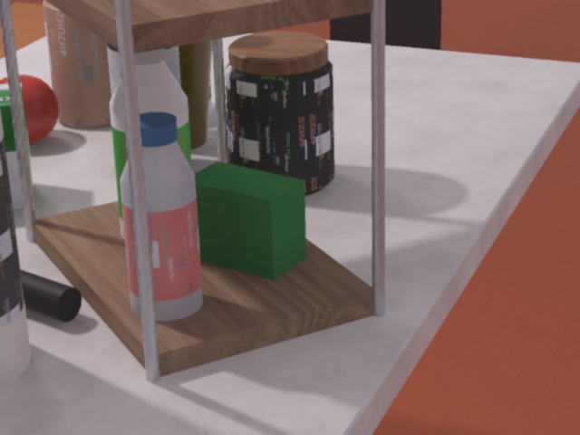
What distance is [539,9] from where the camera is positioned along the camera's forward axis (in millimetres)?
4409

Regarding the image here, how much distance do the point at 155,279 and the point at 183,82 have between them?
34.9cm

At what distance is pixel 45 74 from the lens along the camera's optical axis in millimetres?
1429

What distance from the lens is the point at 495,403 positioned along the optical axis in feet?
7.215

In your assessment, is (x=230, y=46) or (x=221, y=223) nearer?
(x=221, y=223)

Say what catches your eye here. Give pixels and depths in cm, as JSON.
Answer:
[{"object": "box", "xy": [250, 219], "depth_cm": 91.6}, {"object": "bottle", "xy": [165, 222], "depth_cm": 84.8}]

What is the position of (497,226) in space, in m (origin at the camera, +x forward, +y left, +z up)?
(1.081, -0.170, -0.007)

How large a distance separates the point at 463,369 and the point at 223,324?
1488 mm

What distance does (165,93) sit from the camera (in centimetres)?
94.7

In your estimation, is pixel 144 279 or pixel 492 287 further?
pixel 492 287

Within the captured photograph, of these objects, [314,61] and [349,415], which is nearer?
[349,415]

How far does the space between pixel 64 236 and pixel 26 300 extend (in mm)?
100

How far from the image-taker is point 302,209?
3.078ft

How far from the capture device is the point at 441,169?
115.0cm

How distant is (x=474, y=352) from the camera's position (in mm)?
2353

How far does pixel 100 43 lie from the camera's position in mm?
1231

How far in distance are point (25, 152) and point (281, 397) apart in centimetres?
31.7

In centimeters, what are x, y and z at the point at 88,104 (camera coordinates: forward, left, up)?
(125.2, 19.1, 10.7)
